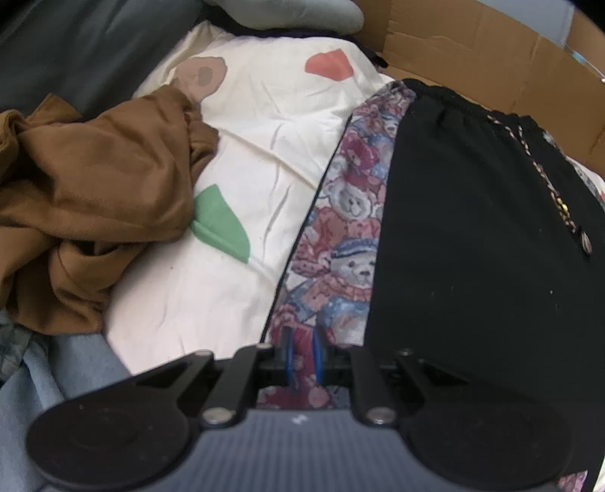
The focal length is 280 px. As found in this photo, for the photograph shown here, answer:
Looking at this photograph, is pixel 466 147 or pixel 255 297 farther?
pixel 466 147

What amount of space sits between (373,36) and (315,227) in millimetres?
518

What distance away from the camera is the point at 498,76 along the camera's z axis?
33.3cm

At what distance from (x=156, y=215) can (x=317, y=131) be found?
0.548 ft

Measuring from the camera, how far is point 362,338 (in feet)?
0.52

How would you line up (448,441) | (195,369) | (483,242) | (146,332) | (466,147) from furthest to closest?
(466,147) > (483,242) > (146,332) > (195,369) > (448,441)

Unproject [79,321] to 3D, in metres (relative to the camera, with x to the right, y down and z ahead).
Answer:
(-0.142, 0.040, 0.134)

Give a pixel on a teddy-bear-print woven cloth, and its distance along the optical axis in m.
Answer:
(340, 242), 0.185 m

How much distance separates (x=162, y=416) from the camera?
4.9 centimetres

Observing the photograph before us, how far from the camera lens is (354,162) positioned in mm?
216

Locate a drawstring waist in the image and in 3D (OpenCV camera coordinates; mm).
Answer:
(466,105), at (217, -198, 273)

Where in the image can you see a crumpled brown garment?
[95,189]

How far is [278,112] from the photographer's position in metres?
0.26

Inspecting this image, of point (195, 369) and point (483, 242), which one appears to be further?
point (483, 242)

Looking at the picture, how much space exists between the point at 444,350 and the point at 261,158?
0.657ft

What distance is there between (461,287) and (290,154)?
17.1 cm

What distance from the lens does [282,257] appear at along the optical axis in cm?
17.9

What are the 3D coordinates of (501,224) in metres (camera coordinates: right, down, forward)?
(0.179, -0.029, 0.197)

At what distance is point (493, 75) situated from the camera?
341 mm

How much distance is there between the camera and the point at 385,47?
0.43 meters
